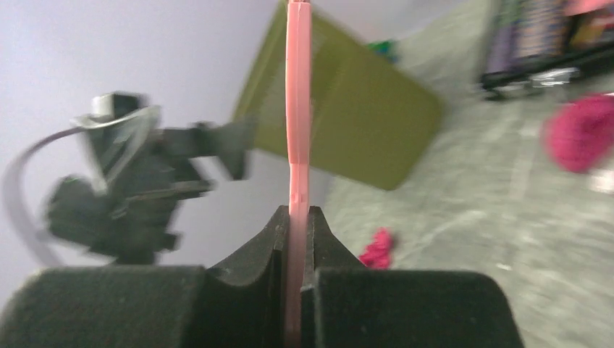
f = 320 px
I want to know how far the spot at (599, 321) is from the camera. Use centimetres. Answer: 25.0
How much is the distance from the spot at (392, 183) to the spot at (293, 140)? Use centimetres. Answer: 45.2
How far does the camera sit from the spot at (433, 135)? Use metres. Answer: 0.514
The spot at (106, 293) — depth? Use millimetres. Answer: 33
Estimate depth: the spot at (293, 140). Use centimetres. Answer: 12.8
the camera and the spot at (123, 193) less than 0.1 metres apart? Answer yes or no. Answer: no
